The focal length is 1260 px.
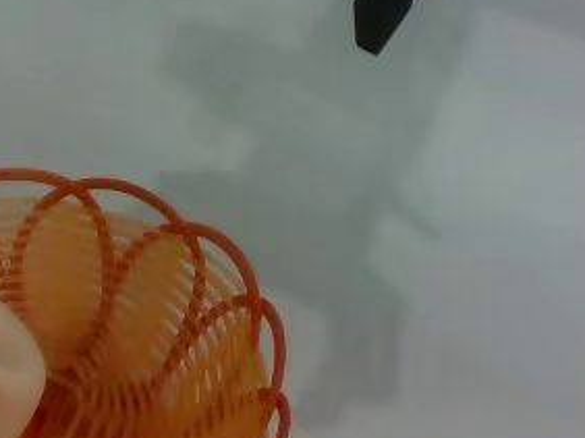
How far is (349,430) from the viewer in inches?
15.43

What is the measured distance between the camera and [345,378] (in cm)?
40.7

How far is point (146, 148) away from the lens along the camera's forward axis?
1.511 feet

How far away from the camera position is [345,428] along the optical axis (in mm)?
392

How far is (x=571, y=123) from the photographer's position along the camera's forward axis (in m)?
0.561

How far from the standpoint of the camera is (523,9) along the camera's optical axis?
24.57 inches

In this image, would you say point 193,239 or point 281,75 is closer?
point 193,239

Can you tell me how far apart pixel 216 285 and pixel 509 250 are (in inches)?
5.90

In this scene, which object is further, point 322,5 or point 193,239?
point 322,5

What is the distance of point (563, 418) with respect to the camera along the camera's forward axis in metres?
0.425

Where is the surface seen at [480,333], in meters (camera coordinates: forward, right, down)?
(0.443, 0.063, 0.038)

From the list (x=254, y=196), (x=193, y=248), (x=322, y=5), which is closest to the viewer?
(x=193, y=248)

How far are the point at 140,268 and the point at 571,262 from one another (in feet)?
0.612

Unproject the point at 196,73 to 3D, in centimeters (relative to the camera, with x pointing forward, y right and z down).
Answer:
(50.5, -3.8, -5.9)

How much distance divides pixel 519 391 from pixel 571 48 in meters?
0.234

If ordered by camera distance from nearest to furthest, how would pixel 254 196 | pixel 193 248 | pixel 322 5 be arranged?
pixel 193 248, pixel 254 196, pixel 322 5

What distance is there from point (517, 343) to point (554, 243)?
62 millimetres

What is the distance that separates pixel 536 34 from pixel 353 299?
22.9 cm

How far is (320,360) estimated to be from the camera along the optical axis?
1.345 feet

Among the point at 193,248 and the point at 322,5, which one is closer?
the point at 193,248

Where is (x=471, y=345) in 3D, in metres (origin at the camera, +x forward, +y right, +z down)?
(0.437, 0.059, 0.042)

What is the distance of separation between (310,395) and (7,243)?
106mm

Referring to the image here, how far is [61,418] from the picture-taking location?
13.53 inches
